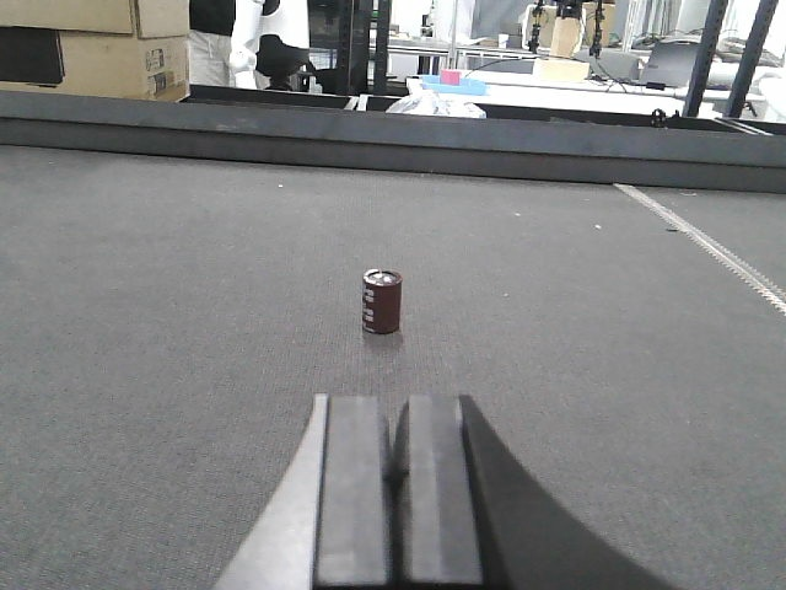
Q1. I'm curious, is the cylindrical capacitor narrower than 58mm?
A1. yep

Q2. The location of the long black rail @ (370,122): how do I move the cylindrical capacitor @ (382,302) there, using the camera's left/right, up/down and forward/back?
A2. left 24mm, then up 244mm, then forward 440mm

